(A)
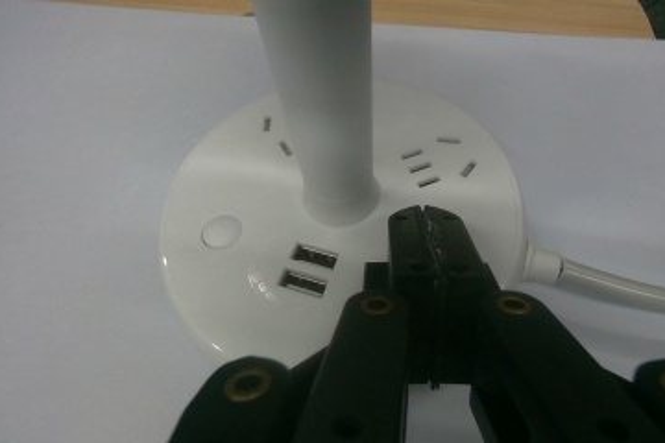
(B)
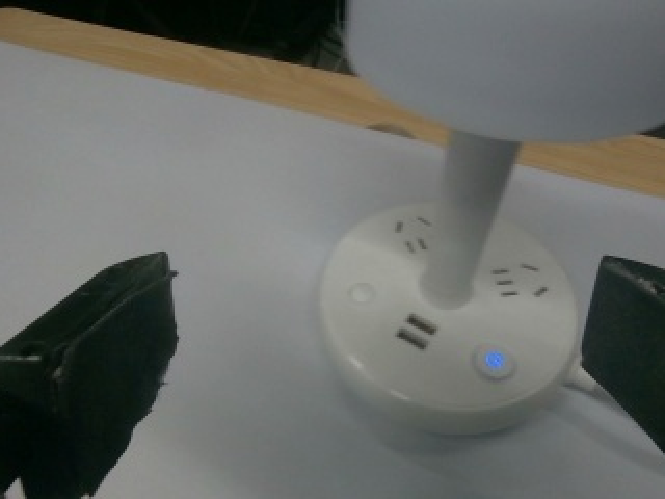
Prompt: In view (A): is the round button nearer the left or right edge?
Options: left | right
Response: left

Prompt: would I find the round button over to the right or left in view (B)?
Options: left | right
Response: right

